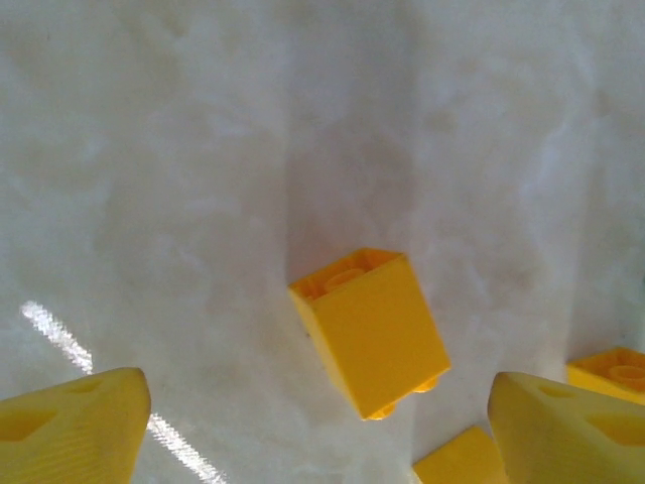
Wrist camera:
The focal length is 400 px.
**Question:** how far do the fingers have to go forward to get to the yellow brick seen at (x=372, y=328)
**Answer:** 0.8 inches.

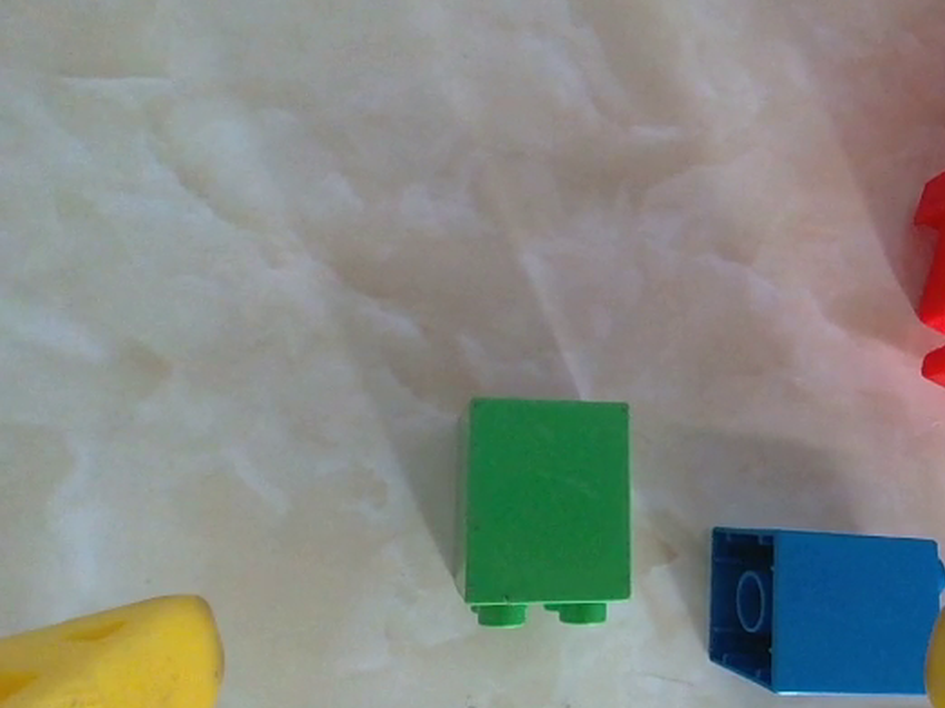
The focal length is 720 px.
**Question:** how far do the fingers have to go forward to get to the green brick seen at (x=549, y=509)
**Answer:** 1.6 inches.

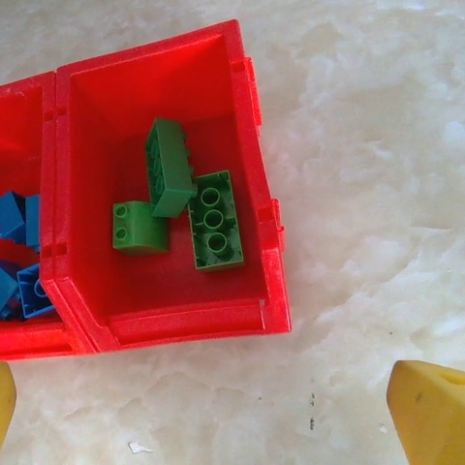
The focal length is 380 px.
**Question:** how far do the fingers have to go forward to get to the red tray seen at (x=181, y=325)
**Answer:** 4.4 inches.

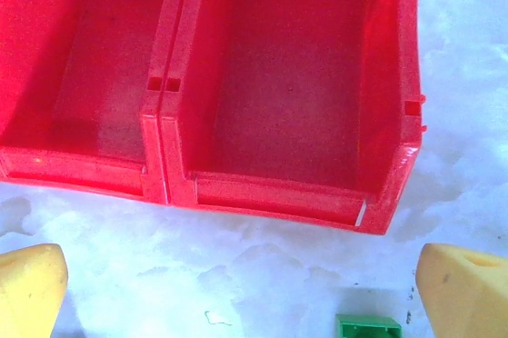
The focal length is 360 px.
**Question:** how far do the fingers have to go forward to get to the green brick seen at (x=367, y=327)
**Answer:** 2.2 inches.

